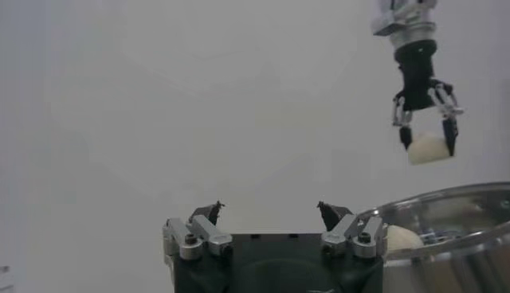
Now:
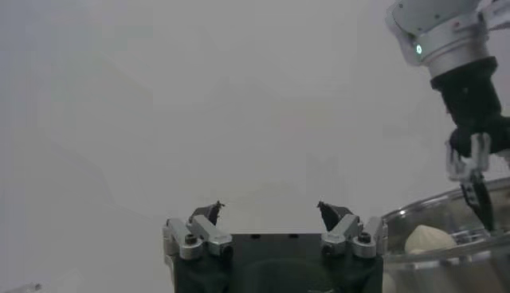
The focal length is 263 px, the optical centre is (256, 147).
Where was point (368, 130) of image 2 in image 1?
[350, 131]
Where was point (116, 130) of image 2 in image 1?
[95, 114]
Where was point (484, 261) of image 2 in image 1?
[445, 261]
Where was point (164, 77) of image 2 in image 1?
[148, 63]
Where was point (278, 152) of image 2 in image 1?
[260, 147]
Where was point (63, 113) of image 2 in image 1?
[37, 93]
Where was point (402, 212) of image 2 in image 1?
[376, 212]
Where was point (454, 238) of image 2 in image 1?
[422, 239]
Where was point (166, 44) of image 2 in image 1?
[153, 30]
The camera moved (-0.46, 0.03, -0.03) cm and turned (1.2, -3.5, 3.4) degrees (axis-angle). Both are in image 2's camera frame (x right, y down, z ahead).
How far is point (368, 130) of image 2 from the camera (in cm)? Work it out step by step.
Match in image 1: (350, 131)
Lens distortion: small
Without the rotation = (350, 131) rotated by (-1.2, 3.5, -3.4) degrees = (367, 130)
Parallax in x = 367 − 368 = -1 px, too small to triangulate
Depth ≈ 71.3 cm
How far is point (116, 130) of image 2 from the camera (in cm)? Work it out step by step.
Match in image 1: (95, 114)
Lens distortion: small
Without the rotation = (95, 114) rotated by (-1.2, 3.5, -3.4) degrees = (115, 129)
Parallax in x = 115 − 116 = -1 px, too small to triangulate
Depth ≈ 64.6 cm
